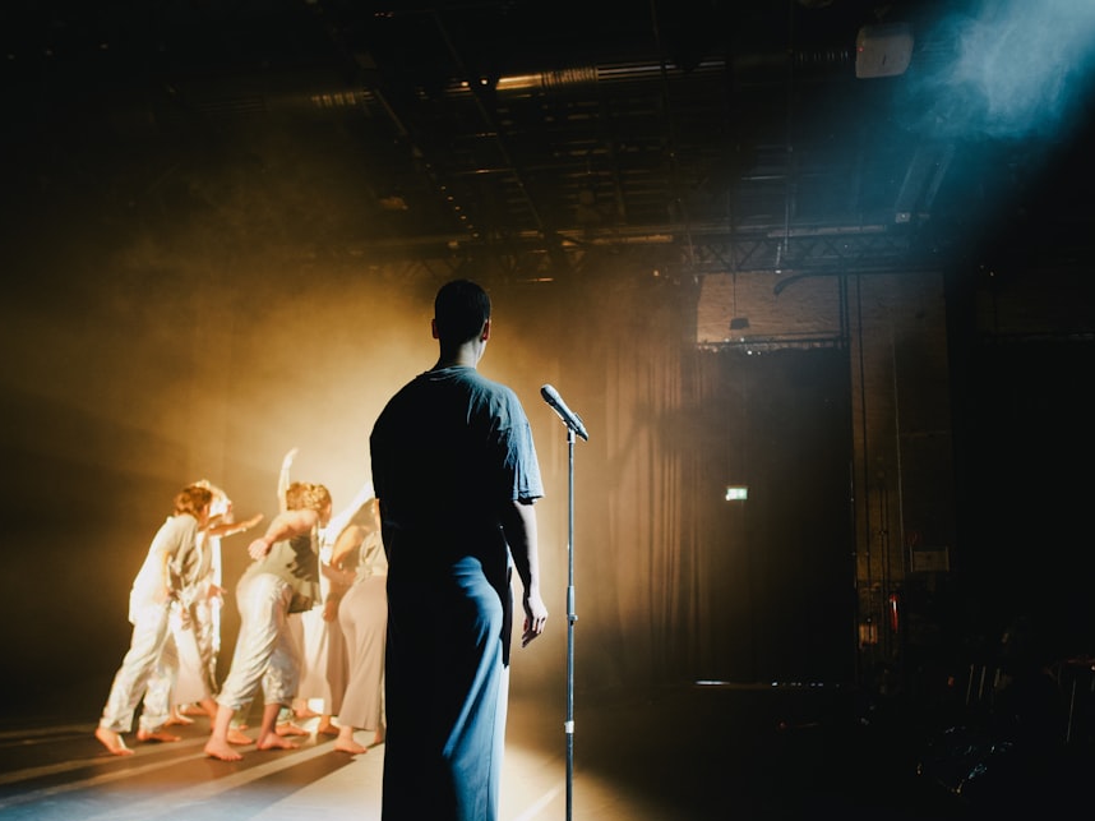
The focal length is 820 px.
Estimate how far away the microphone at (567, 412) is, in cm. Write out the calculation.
Edges: (542, 385), (588, 440)
Actual size parallel to the image plane: about 21.1 cm
Apparent size = sqrt((588 - 542)^2 + (440 - 385)^2) = 72 px
Depth = focal length * actual size / apparent size = 820 * 21.1 / 72 = 240.3 cm
